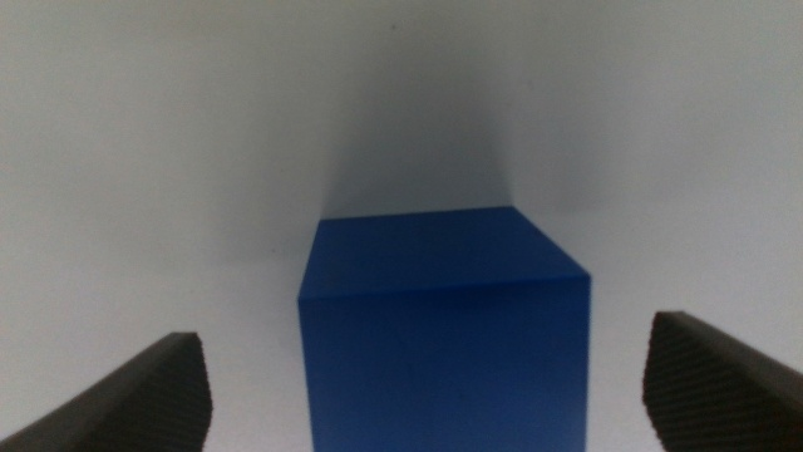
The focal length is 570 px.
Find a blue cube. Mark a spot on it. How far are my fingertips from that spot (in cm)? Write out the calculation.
Where the fingertips would meet: at (420, 374), depth ~ 11.9 cm
Blue cube: at (442, 329), depth ~ 11.0 cm
Forward = object depth - fingertip depth = 11.0 - 11.9 = -0.9 cm
Right of the fingertips ~ 0.4 cm
Down from the fingertips ~ -1.1 cm
Distance = sqrt(forward**2 + right**2 + down**2) = sqrt((-0.9)**2 + 0.4**2 + (-1.1)**2) = 1.5 cm
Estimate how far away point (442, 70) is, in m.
0.144
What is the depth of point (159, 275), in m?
0.153
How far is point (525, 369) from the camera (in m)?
0.114
